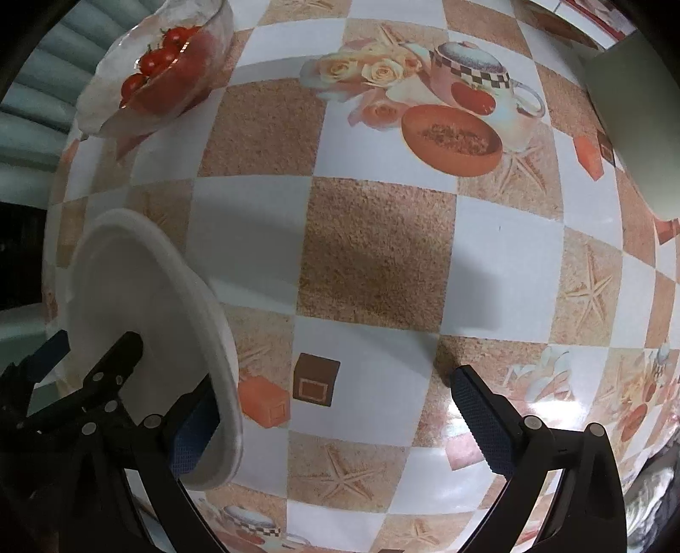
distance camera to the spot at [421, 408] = 4.6 inches
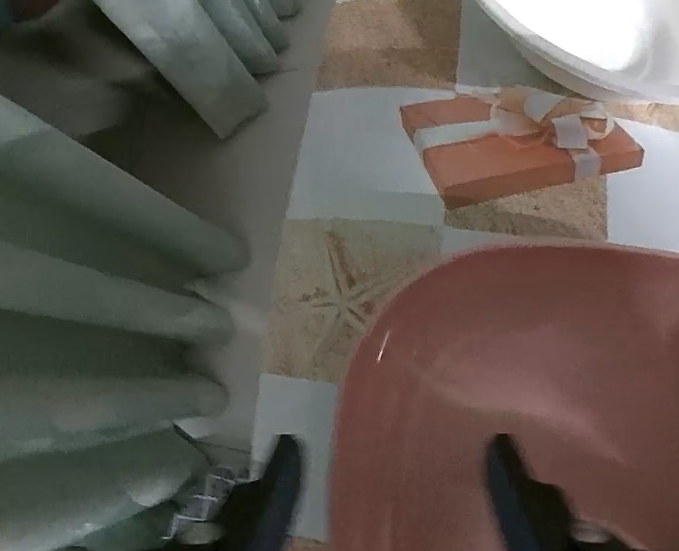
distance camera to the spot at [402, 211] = 7.9 inches
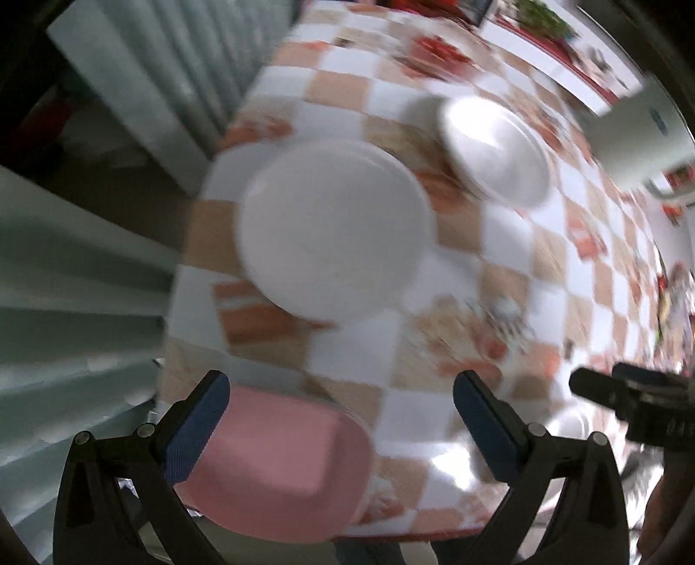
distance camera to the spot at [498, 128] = 9.1 inches
